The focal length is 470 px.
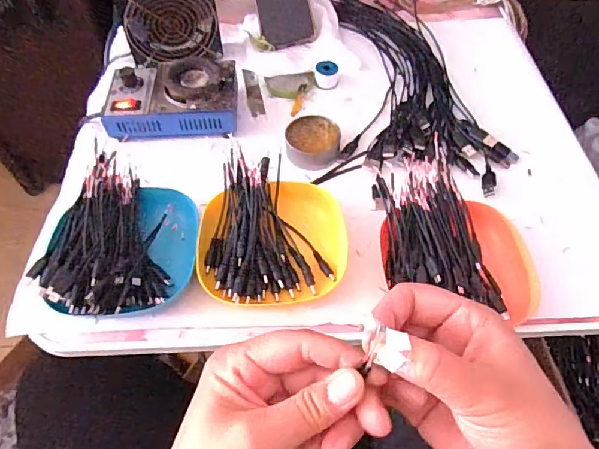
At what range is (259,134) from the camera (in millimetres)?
562

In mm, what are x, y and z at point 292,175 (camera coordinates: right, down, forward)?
(-7, -55, 526)

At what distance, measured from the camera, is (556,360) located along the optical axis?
603 millimetres

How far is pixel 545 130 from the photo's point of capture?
0.55m

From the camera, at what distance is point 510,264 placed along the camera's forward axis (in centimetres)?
44.2

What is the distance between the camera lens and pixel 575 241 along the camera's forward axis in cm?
46.9

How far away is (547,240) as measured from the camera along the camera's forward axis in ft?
1.54

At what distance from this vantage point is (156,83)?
563mm

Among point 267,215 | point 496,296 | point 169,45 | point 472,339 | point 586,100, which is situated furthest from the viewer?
point 586,100

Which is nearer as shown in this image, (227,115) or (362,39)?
(227,115)

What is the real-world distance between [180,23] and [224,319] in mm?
401

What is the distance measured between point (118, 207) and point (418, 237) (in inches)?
11.49

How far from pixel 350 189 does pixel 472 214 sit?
13.2cm

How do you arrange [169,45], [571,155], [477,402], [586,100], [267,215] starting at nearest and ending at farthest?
[477,402]
[267,215]
[571,155]
[169,45]
[586,100]

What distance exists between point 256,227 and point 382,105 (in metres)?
0.26

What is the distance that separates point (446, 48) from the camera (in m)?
0.66

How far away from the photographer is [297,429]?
0.22 meters

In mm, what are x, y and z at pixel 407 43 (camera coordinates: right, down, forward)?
(155, -259, 663)

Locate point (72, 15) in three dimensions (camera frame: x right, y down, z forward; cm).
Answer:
(-39.4, -36.6, 83.1)

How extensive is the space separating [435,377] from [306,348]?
6.4cm

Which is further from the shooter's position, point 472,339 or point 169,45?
point 169,45

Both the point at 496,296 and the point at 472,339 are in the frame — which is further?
the point at 496,296

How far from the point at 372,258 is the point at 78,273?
0.27 m
